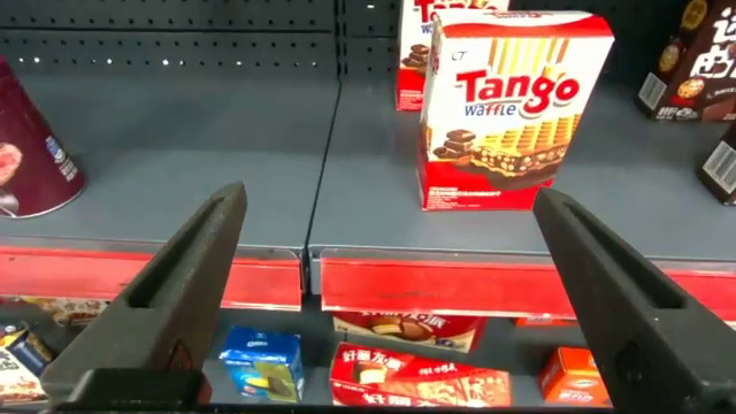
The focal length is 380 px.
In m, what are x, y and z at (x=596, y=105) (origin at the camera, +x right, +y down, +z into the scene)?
(0.259, -0.115, 0.415)

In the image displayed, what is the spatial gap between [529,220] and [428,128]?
0.367 feet

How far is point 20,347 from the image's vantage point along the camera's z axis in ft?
1.67

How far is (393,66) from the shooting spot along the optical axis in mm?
452

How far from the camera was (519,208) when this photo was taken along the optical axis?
0.29 meters

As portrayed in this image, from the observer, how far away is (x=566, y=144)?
0.25 metres

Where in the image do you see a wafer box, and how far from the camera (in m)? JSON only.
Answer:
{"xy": [513, 109], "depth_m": 0.239}

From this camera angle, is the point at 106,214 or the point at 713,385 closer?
the point at 713,385

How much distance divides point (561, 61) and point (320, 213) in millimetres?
192

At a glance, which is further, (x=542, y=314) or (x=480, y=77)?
(x=542, y=314)

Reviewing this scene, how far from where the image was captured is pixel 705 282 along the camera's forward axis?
9.94 inches

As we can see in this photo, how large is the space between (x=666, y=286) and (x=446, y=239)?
0.20 m

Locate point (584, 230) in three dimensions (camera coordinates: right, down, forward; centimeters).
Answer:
(5.9, 0.6, 9.9)

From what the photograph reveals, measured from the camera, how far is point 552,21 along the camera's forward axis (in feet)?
0.71

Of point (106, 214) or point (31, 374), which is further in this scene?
point (31, 374)

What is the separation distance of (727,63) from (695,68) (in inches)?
1.01

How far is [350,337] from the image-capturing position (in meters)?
0.63

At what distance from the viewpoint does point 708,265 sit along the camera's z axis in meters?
0.25
